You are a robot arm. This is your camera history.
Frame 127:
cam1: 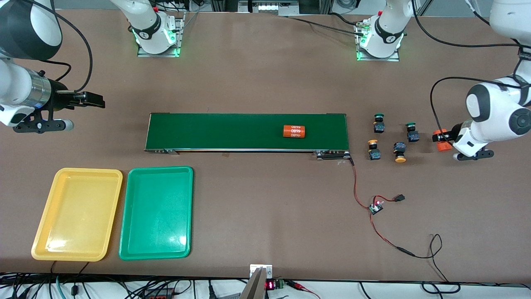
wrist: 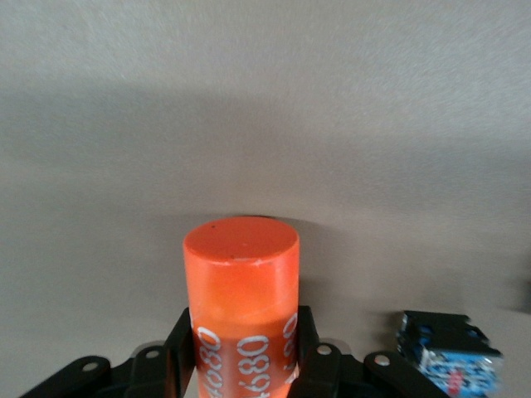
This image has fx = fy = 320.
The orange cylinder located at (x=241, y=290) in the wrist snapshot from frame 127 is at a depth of 11.4 centimeters.
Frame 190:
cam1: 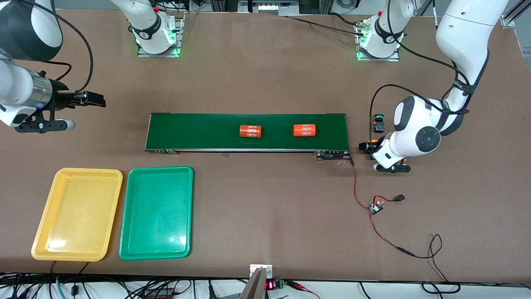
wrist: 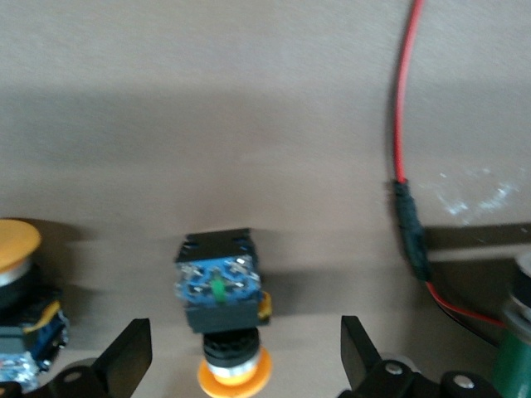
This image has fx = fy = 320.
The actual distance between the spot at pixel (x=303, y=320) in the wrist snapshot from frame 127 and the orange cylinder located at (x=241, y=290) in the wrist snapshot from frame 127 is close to 4.3 centimeters.
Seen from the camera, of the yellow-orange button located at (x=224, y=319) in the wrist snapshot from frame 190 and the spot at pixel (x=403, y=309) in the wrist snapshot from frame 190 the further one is the spot at pixel (x=403, y=309) in the wrist snapshot from frame 190.
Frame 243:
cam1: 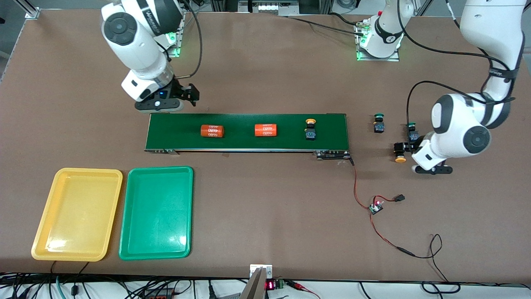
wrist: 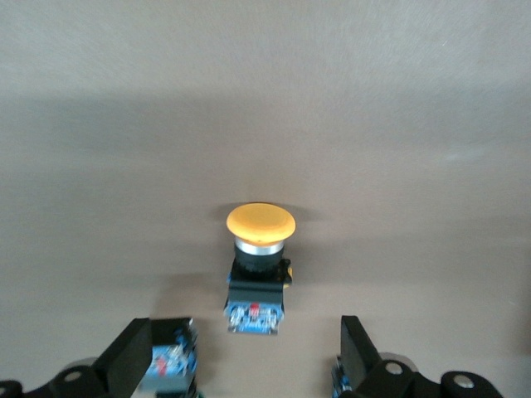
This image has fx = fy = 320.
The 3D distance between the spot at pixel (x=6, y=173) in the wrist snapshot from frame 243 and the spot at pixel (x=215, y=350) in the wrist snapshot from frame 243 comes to 18.0 centimeters.
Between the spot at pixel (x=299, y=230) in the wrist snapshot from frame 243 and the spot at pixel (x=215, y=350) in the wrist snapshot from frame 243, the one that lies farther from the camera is the spot at pixel (x=215, y=350) in the wrist snapshot from frame 243.
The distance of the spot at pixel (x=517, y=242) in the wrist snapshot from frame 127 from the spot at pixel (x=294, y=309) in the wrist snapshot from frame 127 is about 10.9 centimeters.
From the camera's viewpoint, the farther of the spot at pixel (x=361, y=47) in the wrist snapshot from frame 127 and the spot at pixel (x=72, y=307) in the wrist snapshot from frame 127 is the spot at pixel (x=72, y=307) in the wrist snapshot from frame 127.
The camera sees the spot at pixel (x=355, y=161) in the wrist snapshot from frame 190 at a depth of 15.4 centimeters.
